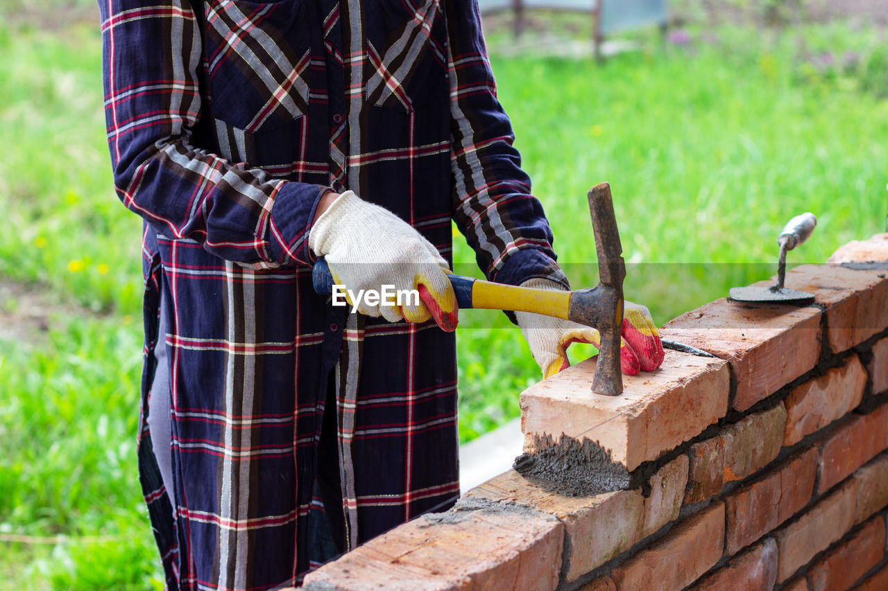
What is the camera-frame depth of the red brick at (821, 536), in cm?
216.8
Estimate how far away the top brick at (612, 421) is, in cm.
190.2
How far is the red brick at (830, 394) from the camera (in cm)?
216.2
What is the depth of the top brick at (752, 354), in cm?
207.4
